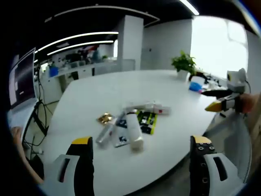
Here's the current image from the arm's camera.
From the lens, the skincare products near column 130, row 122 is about 27.5 centimeters away.
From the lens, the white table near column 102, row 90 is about 59.5 centimeters away.
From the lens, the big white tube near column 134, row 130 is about 24.7 centimeters away.
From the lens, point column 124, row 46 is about 230.3 centimeters away.
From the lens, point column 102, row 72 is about 121.2 centimeters away.
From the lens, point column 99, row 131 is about 27.4 centimeters away.
